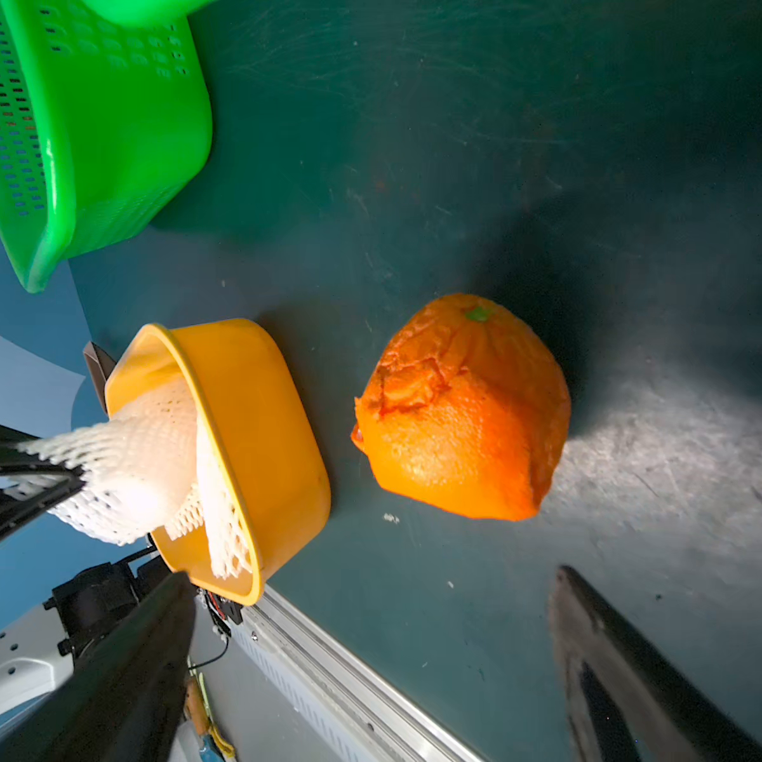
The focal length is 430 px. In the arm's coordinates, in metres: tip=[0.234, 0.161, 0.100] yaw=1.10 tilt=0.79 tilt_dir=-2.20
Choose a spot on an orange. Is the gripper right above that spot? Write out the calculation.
Orange: at (464, 408)
Spot straight below the gripper: (461, 514)
Offset right in the image ≈ -0.003 m
Offset up in the image ≈ 0.030 m
Image right, in the arm's axes = (cos(yaw), sin(yaw)) = (cos(1.10), sin(1.10)) = (0.454, 0.891)
Image up, in the arm's axes = (-sin(yaw), cos(yaw)) = (-0.891, 0.454)
Move = offset right × image right + offset up × image up = -0.003 × (0.454, 0.891) + 0.030 × (-0.891, 0.454) = (-0.028, 0.011) m
Goal = tip + move = (0.234, 0.161) + (-0.028, 0.011) = (0.206, 0.172) m
Length of the move = √((-0.028)² + 0.011²) = 0.030 m
Lined up (within 0.02 m)? 0.030 ≥ 0.02, so no
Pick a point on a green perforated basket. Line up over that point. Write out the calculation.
Green perforated basket: at (79, 99)
Spot straight below the gripper: (461, 514)
Offset right in the image ≈ -0.187 m
Offset up in the image ≈ 0.114 m
Image right, in the arm's axes = (cos(yaw), sin(yaw)) = (cos(1.10), sin(1.10)) = (0.454, 0.891)
Image up, in the arm's axes = (-sin(yaw), cos(yaw)) = (-0.891, 0.454)
Move = offset right × image right + offset up × image up = -0.187 × (0.454, 0.891) + 0.114 × (-0.891, 0.454) = (-0.186, -0.115) m
Goal = tip + move = (0.234, 0.161) + (-0.186, -0.115) = (0.048, 0.046) m
Length of the move = √((-0.186)² + (-0.115)²) = 0.219 m
Lined up before moving (within 0.02 m)? 0.219 ≥ 0.02, so no
